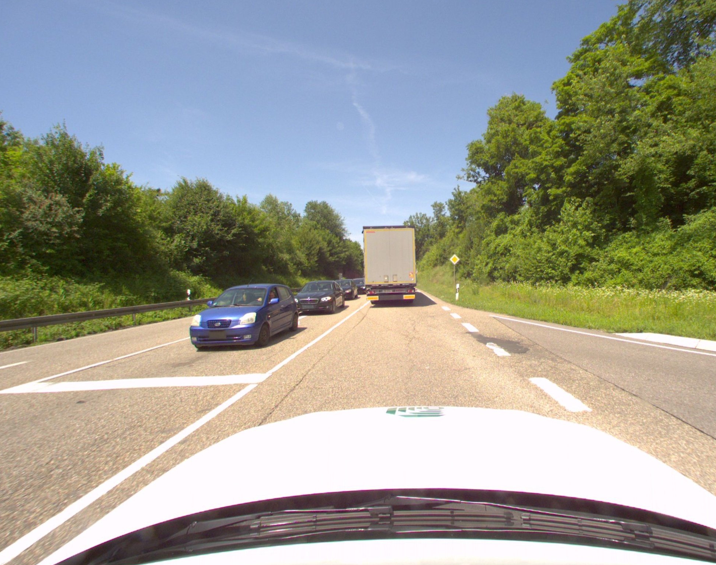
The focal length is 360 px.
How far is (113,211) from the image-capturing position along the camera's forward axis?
2109cm

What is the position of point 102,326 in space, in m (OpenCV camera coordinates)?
(-9.54, 1.62, 15.41)

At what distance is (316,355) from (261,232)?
3001 cm

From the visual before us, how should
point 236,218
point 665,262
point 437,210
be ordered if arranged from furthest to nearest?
point 437,210
point 236,218
point 665,262

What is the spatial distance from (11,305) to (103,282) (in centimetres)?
528

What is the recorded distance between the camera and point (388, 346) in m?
7.91

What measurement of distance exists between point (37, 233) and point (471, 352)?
19.0m

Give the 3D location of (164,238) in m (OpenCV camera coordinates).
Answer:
(-12.57, -2.95, 26.03)

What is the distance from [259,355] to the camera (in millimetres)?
7846

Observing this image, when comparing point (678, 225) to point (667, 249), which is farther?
point (678, 225)

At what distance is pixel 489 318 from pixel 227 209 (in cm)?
2489

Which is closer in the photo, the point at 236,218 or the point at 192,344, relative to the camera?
the point at 192,344

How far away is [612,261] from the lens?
17546 mm

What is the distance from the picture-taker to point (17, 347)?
477 inches

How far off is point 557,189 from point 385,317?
16.6m

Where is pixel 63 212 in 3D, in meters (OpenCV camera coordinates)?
(-12.39, -2.99, 17.40)

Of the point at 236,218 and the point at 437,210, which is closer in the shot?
the point at 236,218

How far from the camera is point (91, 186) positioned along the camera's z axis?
18.9 metres

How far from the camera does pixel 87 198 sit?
1925 cm

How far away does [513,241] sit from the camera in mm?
25808

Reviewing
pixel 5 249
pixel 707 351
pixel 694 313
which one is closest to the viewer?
pixel 707 351

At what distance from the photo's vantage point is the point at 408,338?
891cm

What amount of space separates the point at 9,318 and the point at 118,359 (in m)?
7.90
